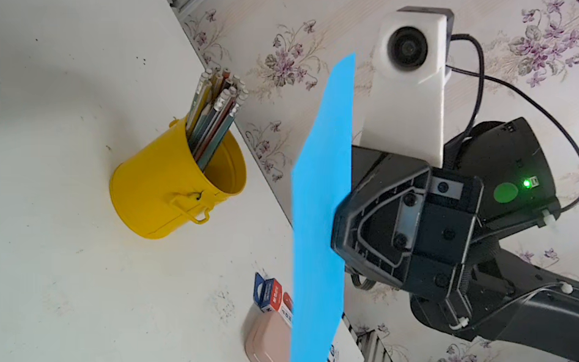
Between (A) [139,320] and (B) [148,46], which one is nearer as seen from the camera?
(A) [139,320]

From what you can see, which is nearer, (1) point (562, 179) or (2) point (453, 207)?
(2) point (453, 207)

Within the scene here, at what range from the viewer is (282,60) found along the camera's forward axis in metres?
0.792

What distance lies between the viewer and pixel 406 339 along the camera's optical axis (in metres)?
0.864

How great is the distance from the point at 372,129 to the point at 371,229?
0.060 m

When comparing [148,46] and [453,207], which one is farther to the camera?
[148,46]

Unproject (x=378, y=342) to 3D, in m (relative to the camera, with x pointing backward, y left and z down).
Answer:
(-0.863, -0.187, 0.318)

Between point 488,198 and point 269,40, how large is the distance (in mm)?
589

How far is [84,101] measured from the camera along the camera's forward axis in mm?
464

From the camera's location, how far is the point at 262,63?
2.635 feet

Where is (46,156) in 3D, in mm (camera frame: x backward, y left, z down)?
(-393, 233, -22)

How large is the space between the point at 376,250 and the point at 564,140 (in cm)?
63.0

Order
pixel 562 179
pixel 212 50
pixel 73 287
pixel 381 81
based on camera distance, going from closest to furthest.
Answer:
pixel 381 81, pixel 73 287, pixel 562 179, pixel 212 50

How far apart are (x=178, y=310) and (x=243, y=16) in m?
0.548

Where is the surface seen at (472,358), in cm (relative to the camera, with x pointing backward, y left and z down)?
(-83.5, -37.3, 33.9)

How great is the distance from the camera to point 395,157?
240mm

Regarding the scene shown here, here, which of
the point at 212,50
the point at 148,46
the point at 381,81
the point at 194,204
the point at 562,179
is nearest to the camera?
the point at 381,81

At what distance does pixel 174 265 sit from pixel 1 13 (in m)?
0.304

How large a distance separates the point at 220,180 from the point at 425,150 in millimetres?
268

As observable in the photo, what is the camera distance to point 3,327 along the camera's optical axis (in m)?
0.303

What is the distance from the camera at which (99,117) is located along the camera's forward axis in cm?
47.3

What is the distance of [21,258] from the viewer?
335mm

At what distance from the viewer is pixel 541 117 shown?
0.694m
